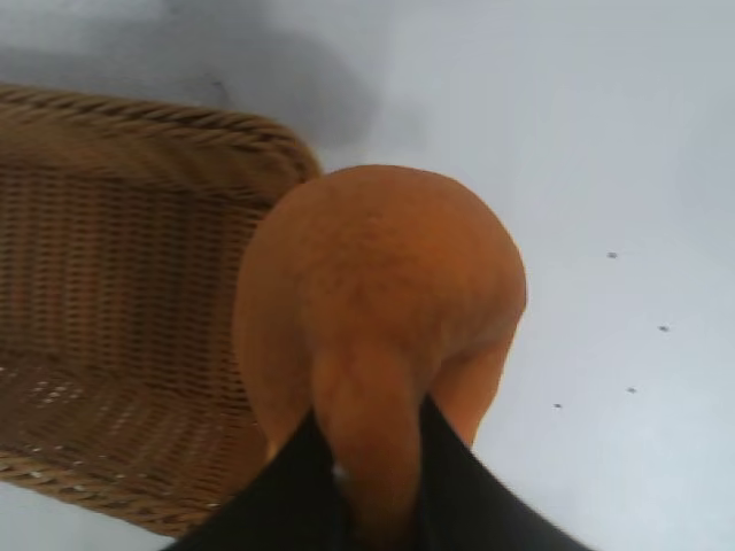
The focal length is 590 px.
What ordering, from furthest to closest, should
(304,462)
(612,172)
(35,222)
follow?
1. (35,222)
2. (612,172)
3. (304,462)

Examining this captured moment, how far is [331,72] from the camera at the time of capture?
0.323 m

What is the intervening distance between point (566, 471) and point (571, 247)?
0.383 ft

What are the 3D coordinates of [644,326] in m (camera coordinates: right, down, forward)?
(0.138, 0.032, 0.299)

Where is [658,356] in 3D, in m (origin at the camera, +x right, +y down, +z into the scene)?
(0.144, 0.047, 0.299)

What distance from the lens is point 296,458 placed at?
0.085 meters

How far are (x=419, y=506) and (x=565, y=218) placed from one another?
255 mm

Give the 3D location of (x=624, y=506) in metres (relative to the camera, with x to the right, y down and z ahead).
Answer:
(0.130, 0.125, 0.305)

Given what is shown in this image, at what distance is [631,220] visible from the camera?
0.299m

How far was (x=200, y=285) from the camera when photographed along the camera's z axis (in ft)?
1.087

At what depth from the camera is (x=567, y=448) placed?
309 millimetres

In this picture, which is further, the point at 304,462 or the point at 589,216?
the point at 589,216

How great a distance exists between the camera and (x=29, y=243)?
1.131ft

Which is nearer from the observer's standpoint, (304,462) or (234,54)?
(304,462)

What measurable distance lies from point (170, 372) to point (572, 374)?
219mm

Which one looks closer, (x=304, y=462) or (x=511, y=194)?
(x=304, y=462)

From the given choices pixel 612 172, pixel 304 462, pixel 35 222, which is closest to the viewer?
pixel 304 462

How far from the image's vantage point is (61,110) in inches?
10.19

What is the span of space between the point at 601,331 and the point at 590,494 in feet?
0.279

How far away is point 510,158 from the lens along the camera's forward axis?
308mm

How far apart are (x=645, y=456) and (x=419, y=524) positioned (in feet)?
0.907

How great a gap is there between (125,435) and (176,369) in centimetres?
4.4

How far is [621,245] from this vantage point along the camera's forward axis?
30.0 centimetres
